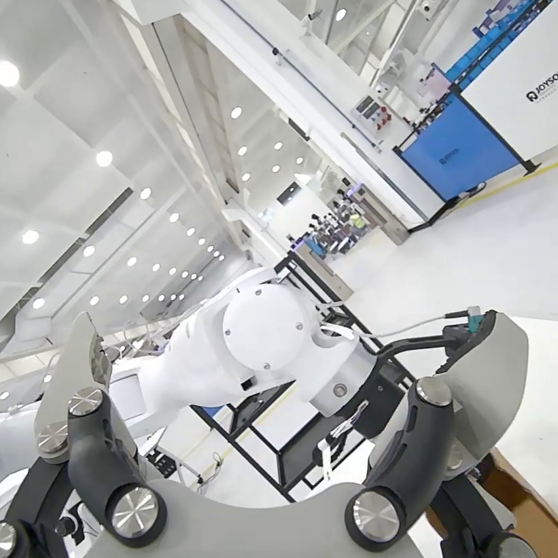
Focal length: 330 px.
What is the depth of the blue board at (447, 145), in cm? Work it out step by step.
True span: about 83.1 cm
Edges: (428, 126), (483, 181)
Span in the image = sqrt((483 - 428)^2 + (181 - 126)^2) = 78 px
Depth = focal length * true span / span in the image = 330 * 83.1 / 78 = 351.6 cm
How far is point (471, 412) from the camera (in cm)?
7.5
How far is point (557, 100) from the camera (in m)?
2.460
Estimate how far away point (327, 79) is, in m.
3.659
